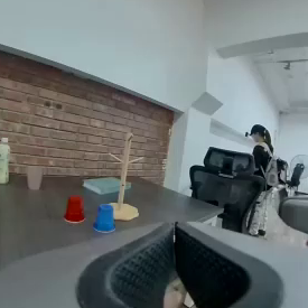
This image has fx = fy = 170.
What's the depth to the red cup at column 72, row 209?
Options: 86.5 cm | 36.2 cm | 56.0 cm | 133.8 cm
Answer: 56.0 cm
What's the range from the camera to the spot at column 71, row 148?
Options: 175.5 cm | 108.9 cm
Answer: 108.9 cm
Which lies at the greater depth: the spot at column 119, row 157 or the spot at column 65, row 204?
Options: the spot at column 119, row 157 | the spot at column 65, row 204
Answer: the spot at column 119, row 157
